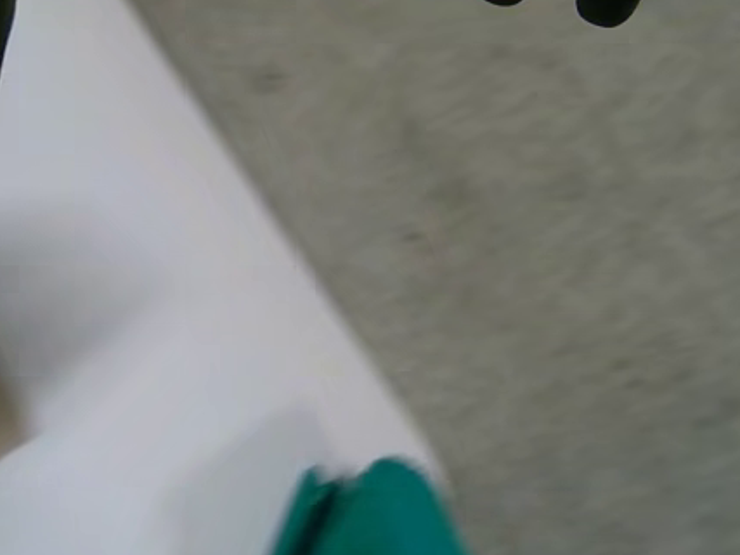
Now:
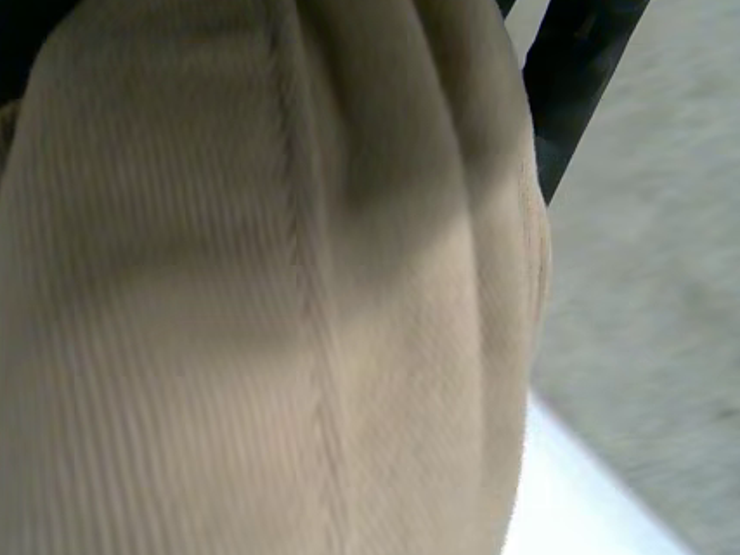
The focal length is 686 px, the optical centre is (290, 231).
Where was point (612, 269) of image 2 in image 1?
[347, 93]
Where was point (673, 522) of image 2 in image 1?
[349, 317]
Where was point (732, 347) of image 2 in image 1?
[428, 181]
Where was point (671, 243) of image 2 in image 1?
[402, 79]
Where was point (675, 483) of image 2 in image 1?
[358, 286]
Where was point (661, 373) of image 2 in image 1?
[367, 194]
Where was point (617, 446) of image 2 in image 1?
[319, 250]
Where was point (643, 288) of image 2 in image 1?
[370, 116]
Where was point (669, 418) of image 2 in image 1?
[365, 233]
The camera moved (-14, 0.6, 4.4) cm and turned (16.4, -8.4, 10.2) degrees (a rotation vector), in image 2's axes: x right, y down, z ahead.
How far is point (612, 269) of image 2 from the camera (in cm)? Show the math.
Same point in image 1: (347, 93)
Lens distortion: small
Without the rotation = (347, 93) rotated by (-16.4, 8.4, -10.2) degrees = (440, 273)
Shift in x = 440 - 612 = -172 px
Pixels from centre = 440 - 290 = 150 px
Depth = (focal length * move right - pixels from centre * move ahead) / shift = (686 * (-14) - 150 * 4.4) / (-172) = (-9604 - 660) / (-172) = -10264 / (-172) = 59.7 cm
